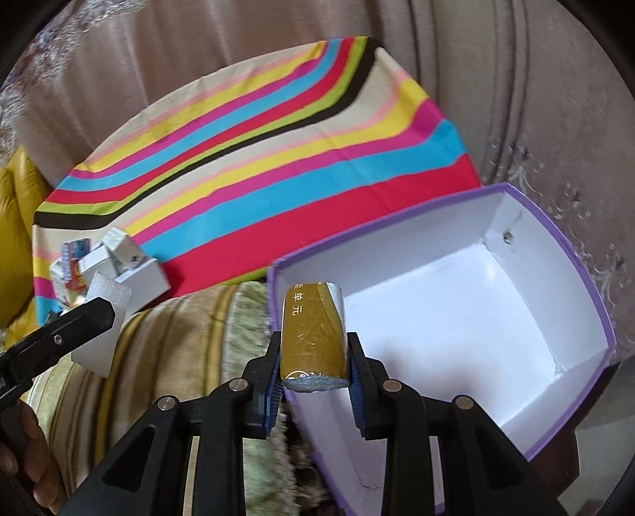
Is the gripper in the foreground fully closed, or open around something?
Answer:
Partly open, around a gold packet.
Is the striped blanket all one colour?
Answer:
No, it's multicoloured.
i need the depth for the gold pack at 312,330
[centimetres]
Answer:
9.5 cm.
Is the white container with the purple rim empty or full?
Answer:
Empty.
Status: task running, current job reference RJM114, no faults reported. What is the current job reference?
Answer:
The current job reference is RJM114.
